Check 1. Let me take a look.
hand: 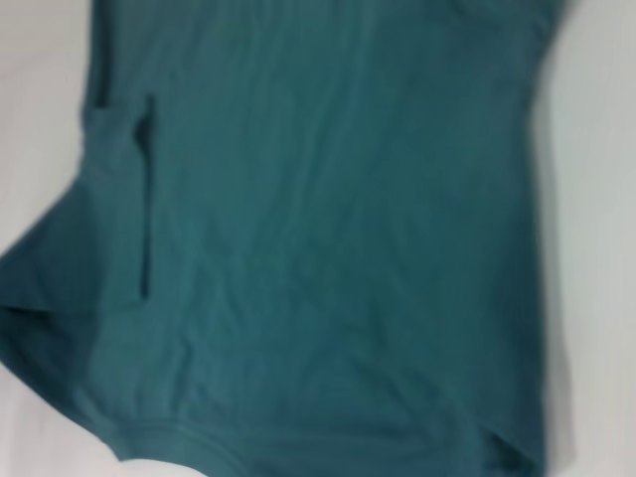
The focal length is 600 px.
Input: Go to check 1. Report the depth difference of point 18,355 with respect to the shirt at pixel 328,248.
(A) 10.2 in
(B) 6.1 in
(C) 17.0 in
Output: B
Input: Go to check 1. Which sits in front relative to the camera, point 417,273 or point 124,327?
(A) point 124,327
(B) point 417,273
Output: B
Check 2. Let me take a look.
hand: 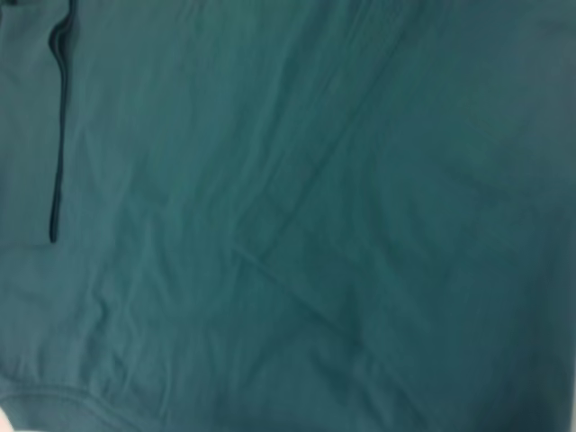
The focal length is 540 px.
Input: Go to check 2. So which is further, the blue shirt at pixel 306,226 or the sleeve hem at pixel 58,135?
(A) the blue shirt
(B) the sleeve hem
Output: B
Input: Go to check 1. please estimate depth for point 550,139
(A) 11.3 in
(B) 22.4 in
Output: A
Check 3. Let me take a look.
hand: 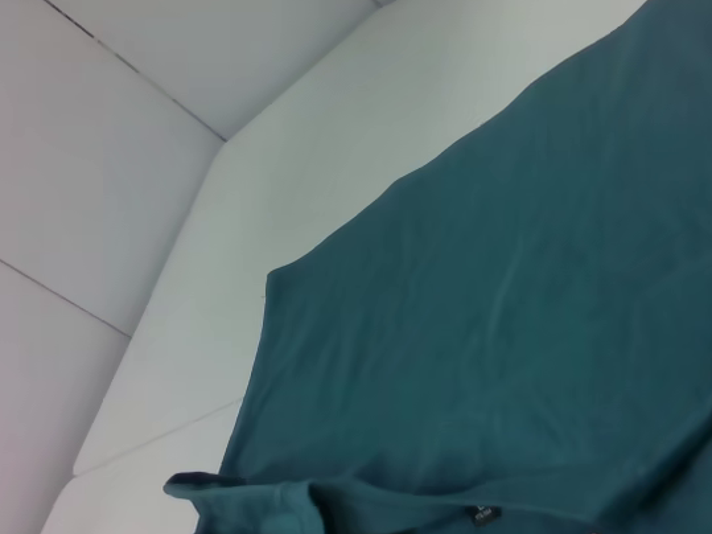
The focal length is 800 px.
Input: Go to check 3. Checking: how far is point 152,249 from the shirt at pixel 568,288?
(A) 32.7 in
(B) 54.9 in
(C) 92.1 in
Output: A
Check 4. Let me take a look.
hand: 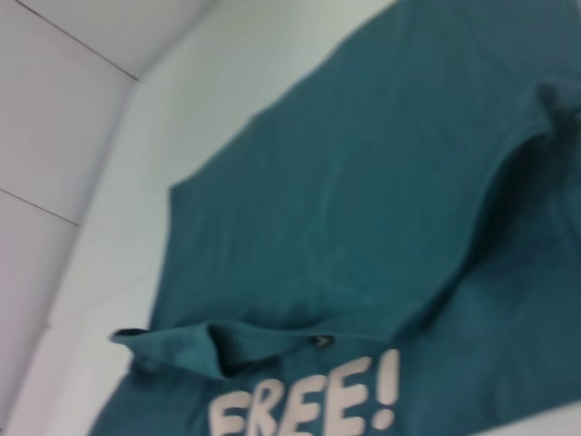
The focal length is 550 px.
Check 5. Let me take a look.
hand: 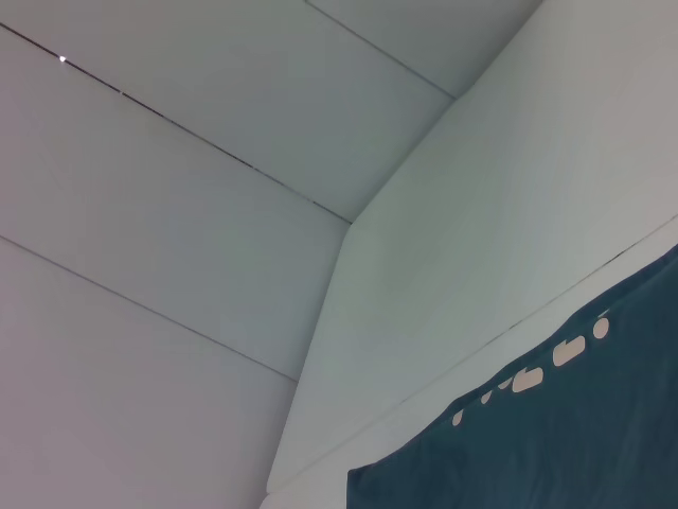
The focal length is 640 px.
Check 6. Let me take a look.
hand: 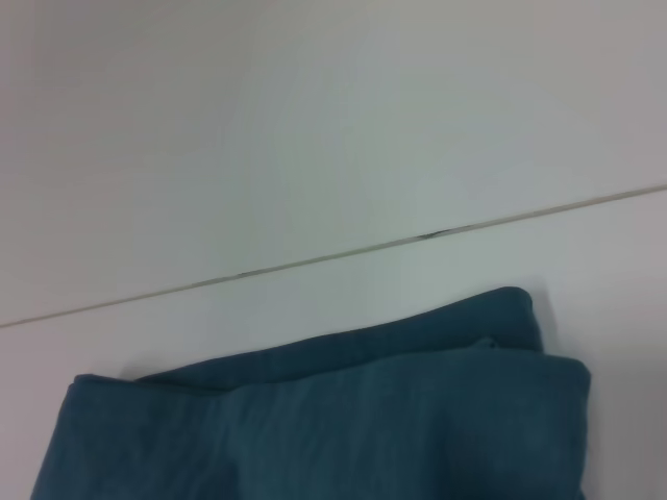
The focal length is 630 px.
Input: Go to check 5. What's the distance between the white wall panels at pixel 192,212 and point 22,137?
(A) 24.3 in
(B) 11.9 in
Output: B
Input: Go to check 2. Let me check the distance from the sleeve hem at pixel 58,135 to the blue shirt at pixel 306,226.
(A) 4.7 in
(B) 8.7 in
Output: B
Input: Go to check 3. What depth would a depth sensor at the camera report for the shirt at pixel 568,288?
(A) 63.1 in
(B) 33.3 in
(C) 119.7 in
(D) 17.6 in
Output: D
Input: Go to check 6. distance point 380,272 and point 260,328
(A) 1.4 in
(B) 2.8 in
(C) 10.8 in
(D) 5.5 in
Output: B
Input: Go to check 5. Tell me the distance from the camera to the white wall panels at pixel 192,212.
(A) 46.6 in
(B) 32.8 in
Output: A
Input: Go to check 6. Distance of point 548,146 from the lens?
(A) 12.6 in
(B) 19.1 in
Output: A
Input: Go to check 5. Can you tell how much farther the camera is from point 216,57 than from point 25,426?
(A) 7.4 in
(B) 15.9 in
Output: A
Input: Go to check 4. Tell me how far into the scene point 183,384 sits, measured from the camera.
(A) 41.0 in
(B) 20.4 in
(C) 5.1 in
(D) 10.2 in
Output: B
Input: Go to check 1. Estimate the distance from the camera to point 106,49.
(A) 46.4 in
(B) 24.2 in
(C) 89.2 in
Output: B
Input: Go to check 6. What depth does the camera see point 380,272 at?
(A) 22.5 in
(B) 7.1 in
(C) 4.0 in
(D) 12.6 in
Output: D
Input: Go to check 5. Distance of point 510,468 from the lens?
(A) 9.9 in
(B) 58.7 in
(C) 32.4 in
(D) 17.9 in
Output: D
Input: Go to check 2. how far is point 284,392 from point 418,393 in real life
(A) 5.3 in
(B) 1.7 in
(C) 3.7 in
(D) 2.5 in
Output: D
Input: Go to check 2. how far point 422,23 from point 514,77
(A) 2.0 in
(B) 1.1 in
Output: A
